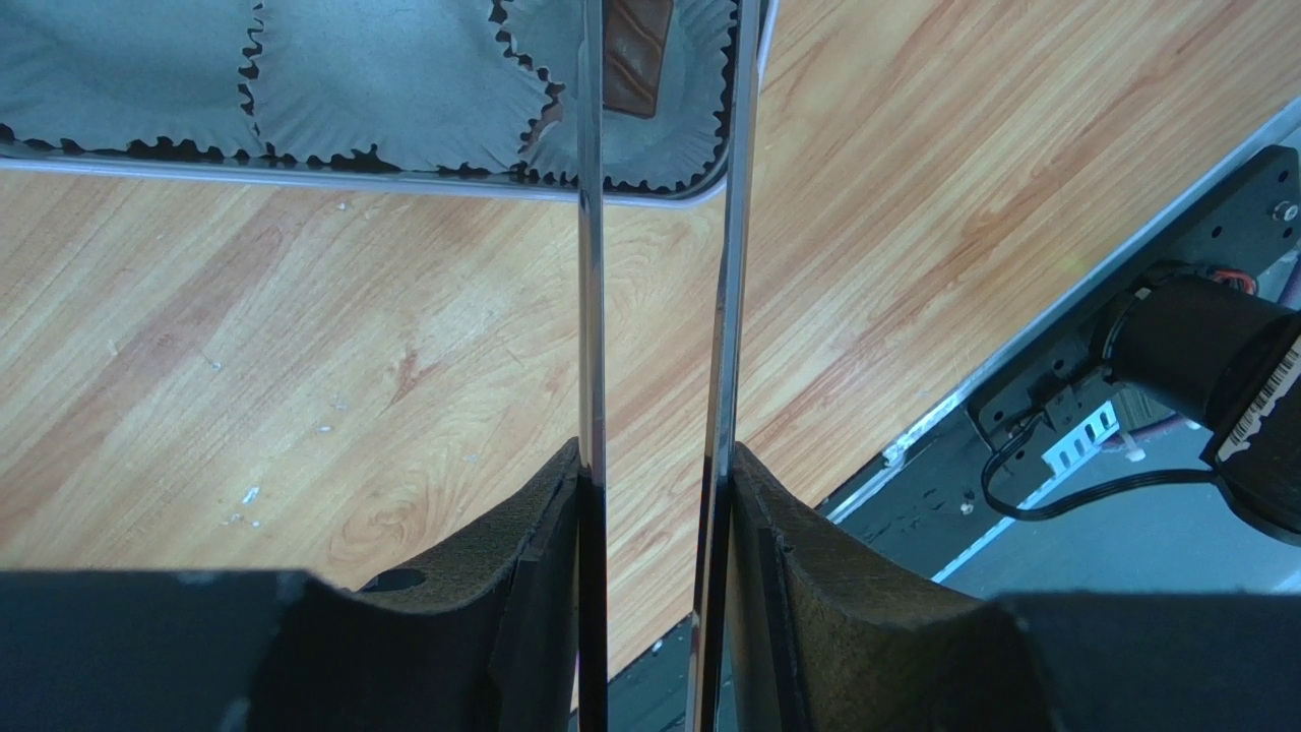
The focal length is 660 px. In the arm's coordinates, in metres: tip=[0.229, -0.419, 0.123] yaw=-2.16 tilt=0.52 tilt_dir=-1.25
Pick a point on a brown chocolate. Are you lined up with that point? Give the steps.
Brown chocolate: at (647, 32)
Where the gripper would land: (559, 292)
Error right in the image ≈ 0.025 m
Error up in the image ≈ 0.085 m
Image right, in the arm's axes = (cos(yaw), sin(yaw)) = (cos(-2.16), sin(-2.16)) = (-0.556, -0.831)
Image up, in the arm's axes = (-sin(yaw), cos(yaw)) = (0.831, -0.556)
Move = error right × image right + error up × image up = 0.025 × (-0.556, -0.831) + 0.085 × (0.831, -0.556) = (0.057, -0.068) m
Goal = tip + move = (0.229, -0.419) + (0.057, -0.068) = (0.286, -0.487) m
Length of the move = √(0.057² + (-0.068)²) = 0.089 m
Lined up (within 0.02 m)? 0.089 ≥ 0.02, so no
